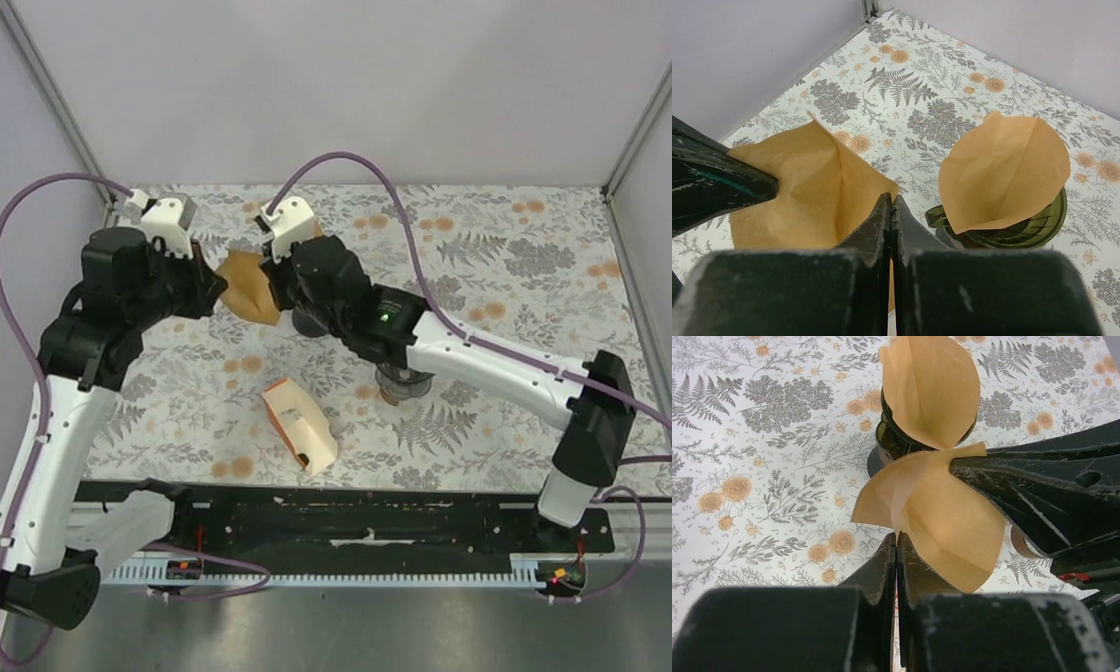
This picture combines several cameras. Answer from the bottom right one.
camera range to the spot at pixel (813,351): 19.6in
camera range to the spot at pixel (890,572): 3.7in
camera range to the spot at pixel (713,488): 16.3in
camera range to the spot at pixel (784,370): 18.8in
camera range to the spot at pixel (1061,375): 24.7in
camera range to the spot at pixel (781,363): 18.8in
